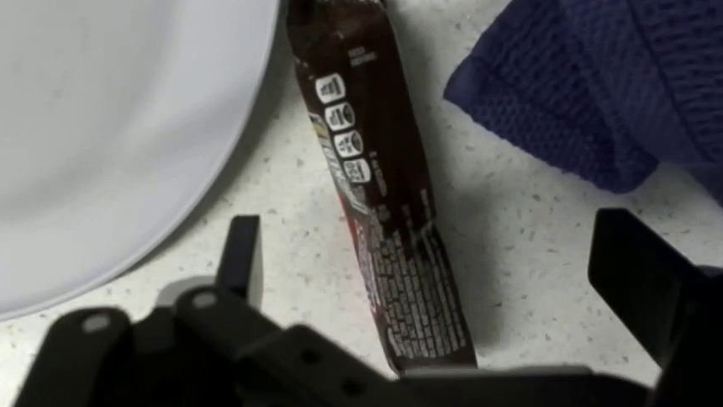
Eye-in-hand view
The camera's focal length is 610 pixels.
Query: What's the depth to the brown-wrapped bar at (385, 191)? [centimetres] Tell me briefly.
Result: The brown-wrapped bar at (385, 191) has a depth from the camera of 18.1 centimetres.
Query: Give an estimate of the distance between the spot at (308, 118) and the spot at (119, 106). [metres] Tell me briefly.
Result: The estimated distance from the spot at (119, 106) to the spot at (308, 118) is 0.062 metres.
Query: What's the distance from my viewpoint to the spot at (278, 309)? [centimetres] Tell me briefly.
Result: From the viewpoint of this photo, the spot at (278, 309) is 23.1 centimetres away.
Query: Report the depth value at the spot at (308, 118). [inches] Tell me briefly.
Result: The spot at (308, 118) lies at roughly 8.0 inches from the camera.
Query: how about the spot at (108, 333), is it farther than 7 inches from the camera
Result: no
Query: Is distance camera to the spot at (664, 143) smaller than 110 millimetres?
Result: no
